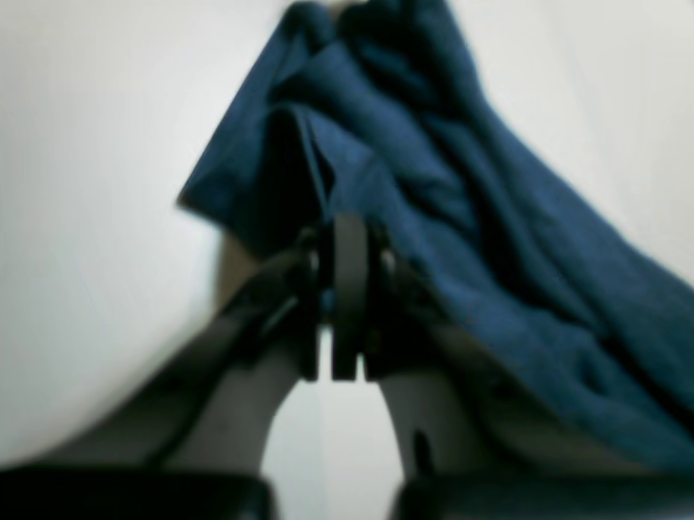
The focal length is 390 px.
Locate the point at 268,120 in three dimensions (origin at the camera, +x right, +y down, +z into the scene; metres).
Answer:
(-0.032, -0.058, 0.161)

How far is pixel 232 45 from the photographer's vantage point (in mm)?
175

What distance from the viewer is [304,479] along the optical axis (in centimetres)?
15.6

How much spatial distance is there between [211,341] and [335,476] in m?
0.12

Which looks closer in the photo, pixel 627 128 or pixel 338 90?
pixel 338 90

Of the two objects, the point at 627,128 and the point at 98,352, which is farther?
the point at 627,128

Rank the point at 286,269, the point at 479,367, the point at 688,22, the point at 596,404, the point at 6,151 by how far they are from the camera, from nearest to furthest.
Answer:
the point at 479,367, the point at 286,269, the point at 6,151, the point at 596,404, the point at 688,22

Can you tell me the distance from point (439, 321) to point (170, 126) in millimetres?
137

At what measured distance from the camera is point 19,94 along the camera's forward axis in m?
0.14

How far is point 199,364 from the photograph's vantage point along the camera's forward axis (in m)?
0.07

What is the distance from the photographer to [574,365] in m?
0.22

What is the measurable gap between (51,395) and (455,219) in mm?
179

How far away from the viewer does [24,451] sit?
121 mm

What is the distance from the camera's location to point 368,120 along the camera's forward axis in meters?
0.17

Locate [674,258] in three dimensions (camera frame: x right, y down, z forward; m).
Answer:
(0.235, -0.001, 0.286)

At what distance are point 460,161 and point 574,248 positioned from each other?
3.40 inches

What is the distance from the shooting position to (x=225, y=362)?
0.07 m

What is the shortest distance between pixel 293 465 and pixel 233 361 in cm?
11.0

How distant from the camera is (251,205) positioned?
6.29 inches

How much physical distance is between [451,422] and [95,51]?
18.1 cm

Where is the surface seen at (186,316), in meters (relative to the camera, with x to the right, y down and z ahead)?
(-0.062, 0.022, 0.148)

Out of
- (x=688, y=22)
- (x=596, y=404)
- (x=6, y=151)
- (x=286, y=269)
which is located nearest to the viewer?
(x=286, y=269)

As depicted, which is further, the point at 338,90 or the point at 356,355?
the point at 338,90
